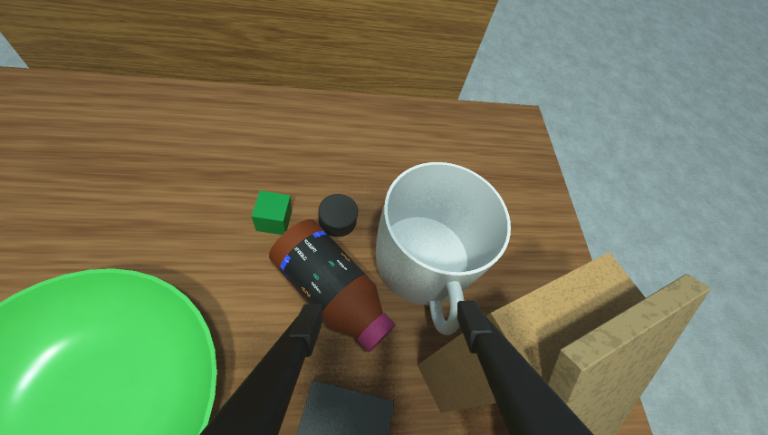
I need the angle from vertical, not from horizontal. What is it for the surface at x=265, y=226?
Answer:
0°.
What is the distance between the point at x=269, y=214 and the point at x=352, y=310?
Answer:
12 cm.
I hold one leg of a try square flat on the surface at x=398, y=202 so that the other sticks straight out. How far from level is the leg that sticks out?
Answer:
2°.
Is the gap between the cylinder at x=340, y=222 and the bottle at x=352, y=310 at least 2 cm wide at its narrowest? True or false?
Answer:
False.
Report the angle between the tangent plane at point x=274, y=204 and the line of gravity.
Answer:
90°.
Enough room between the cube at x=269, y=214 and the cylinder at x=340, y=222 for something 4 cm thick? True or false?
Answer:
False.
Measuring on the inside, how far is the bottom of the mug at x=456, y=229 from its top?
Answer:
8 cm.
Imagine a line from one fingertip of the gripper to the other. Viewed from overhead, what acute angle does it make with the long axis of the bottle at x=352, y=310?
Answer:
47°.
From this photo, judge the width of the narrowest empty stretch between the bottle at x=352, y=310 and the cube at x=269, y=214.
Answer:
2 cm.
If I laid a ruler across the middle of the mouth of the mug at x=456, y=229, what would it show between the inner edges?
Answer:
9 cm.
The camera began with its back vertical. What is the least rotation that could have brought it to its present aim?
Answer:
59°.
